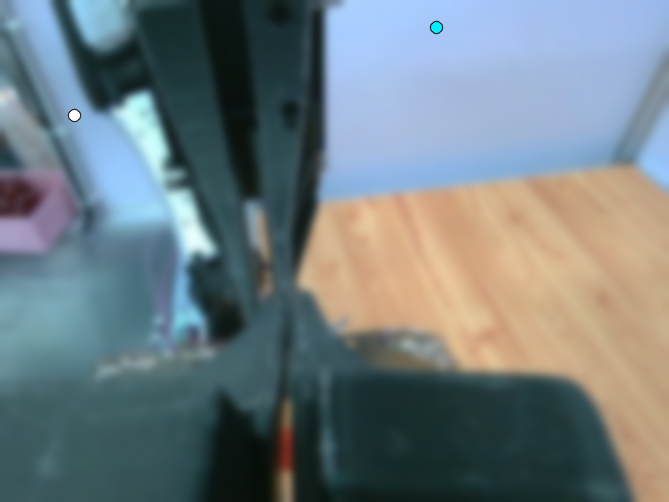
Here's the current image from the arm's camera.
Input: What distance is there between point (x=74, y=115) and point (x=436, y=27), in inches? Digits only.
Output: 22.7
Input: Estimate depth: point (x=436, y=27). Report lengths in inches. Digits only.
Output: 27.5
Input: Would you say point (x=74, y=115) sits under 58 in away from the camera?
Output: Yes.
